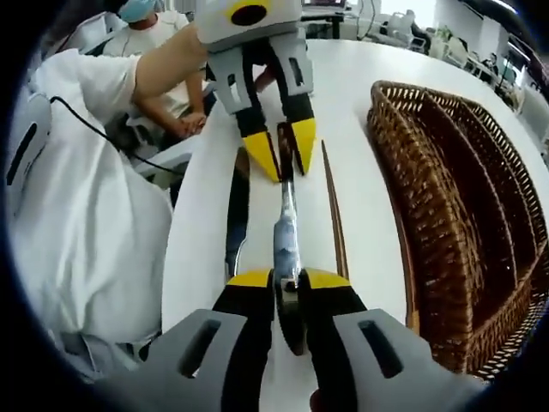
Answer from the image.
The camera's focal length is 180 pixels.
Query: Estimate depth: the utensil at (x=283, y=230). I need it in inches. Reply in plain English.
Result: The utensil at (x=283, y=230) lies at roughly 5.4 in from the camera.
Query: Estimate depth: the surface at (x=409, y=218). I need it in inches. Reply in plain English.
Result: The surface at (x=409, y=218) lies at roughly 4.8 in from the camera.
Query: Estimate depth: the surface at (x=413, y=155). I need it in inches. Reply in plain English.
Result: The surface at (x=413, y=155) lies at roughly 4.3 in from the camera.
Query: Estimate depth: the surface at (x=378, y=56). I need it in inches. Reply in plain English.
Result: The surface at (x=378, y=56) lies at roughly 13.6 in from the camera.
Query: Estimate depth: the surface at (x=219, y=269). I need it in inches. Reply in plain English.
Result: The surface at (x=219, y=269) lies at roughly 5.0 in from the camera.
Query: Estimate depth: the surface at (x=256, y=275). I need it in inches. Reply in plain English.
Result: The surface at (x=256, y=275) lies at roughly 3.8 in from the camera.
